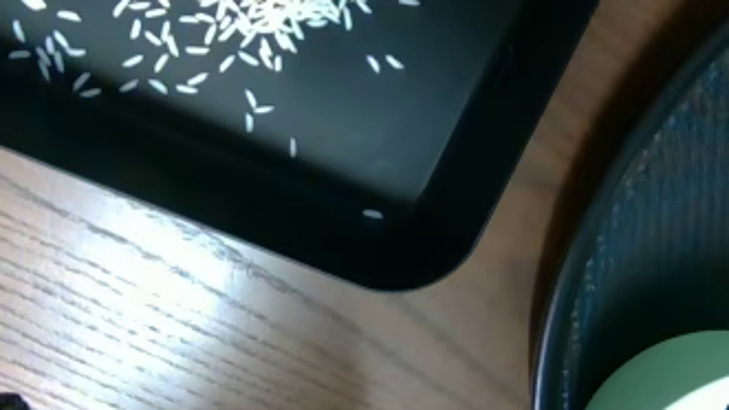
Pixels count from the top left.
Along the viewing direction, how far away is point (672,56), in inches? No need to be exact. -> Roughly 9 in from the viewpoint.
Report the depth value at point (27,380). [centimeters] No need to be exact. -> Looks like 26 cm.
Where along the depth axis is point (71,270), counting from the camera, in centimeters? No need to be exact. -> Approximately 25 cm.
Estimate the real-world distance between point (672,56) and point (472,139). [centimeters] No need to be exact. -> ~7 cm
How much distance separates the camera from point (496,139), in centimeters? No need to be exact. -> Its depth is about 22 cm.
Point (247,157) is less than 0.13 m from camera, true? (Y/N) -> N
